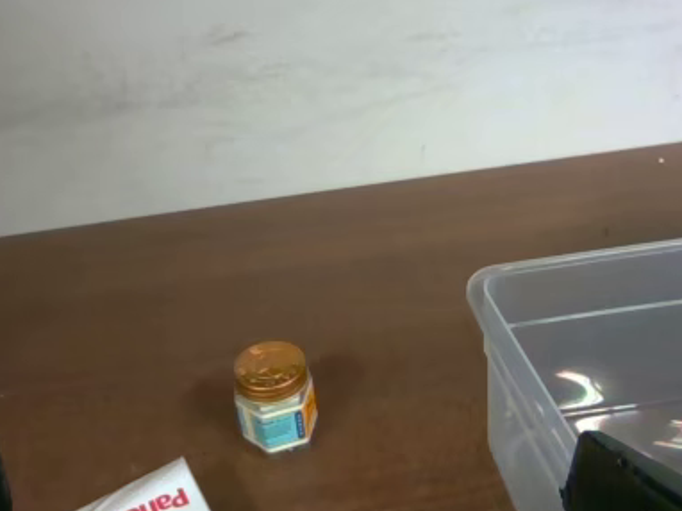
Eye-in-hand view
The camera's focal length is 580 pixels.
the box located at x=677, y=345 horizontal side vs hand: Right
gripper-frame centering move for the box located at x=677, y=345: 7.9 inches right and 3.8 inches down
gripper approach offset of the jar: 6.7 inches
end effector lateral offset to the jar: 0.3 inches left
